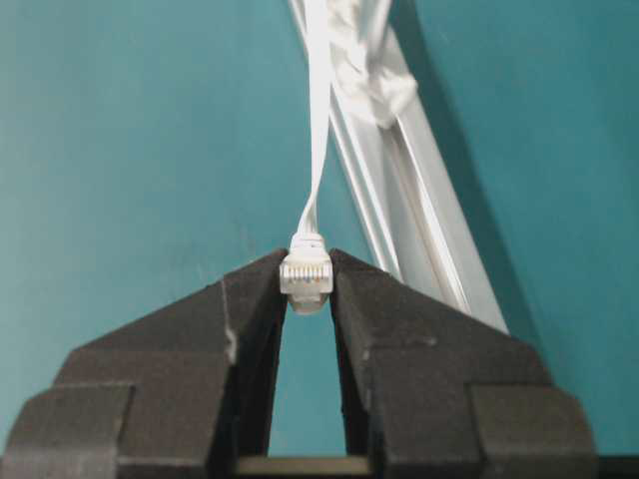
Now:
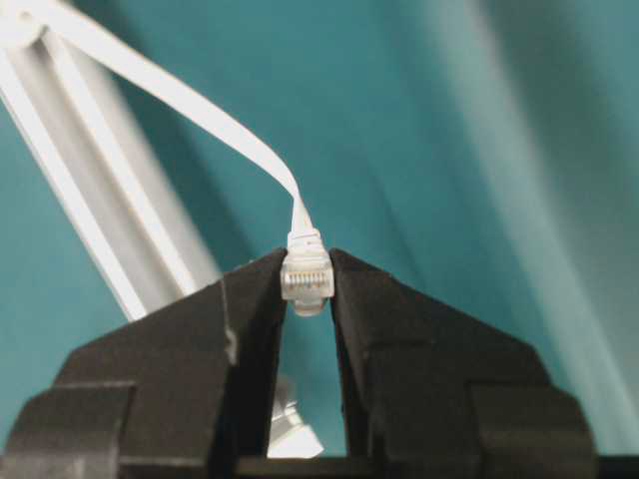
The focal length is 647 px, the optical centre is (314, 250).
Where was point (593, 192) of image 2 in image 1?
out of view
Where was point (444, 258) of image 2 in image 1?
out of view
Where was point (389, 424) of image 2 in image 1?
on the gripper
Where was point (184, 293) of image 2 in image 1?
hidden
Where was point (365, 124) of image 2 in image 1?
out of view
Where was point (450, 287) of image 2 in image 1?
out of view
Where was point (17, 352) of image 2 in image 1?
[300, 389]
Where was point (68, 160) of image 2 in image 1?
[389, 222]
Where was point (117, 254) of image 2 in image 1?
hidden
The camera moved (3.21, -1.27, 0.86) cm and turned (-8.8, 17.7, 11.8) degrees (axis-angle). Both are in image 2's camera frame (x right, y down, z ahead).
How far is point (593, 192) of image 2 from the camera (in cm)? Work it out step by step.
Same point in image 1: out of view, so can't triangulate
Depth: about 29.4 cm
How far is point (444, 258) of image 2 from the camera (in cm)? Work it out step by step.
Same point in image 1: out of view, so can't triangulate
Depth: about 27.8 cm
